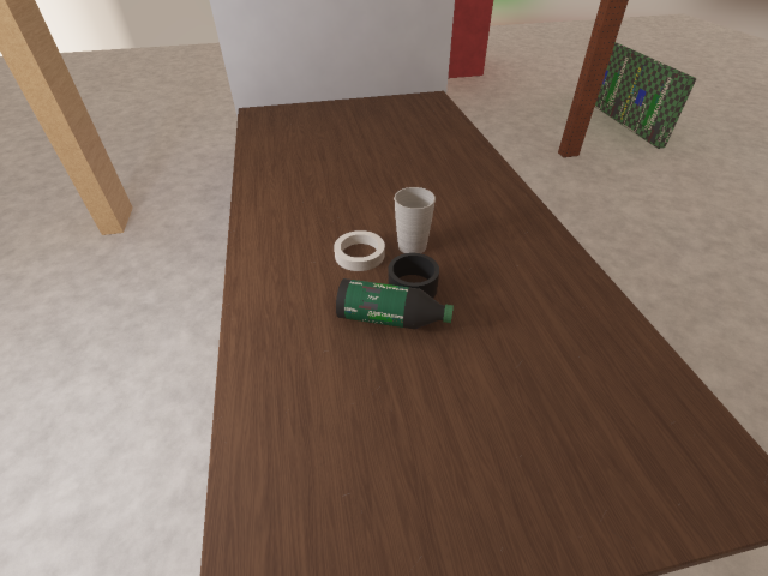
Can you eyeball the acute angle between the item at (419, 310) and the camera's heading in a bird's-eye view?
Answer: Around 78°
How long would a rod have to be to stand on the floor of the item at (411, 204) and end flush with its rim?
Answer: Around 11.2 cm
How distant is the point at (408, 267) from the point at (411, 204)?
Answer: Around 13.9 cm
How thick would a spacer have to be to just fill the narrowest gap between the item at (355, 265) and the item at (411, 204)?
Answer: Around 3.0 cm
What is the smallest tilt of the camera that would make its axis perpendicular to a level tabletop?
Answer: Around 47°
